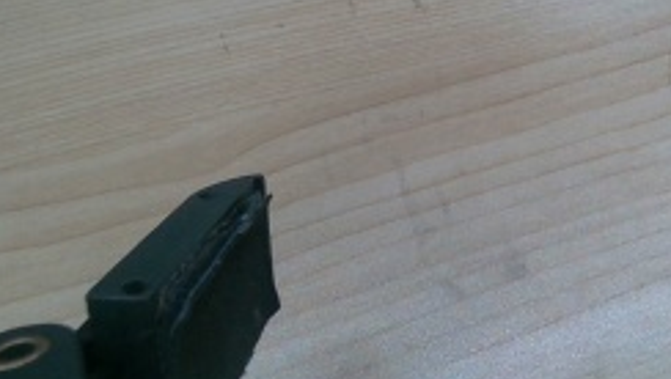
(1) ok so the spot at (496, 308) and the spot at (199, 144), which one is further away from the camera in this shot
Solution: the spot at (199, 144)
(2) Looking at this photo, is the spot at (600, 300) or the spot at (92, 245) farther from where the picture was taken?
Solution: the spot at (92, 245)
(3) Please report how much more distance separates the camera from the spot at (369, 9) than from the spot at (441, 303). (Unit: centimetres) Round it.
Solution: 5 centimeters
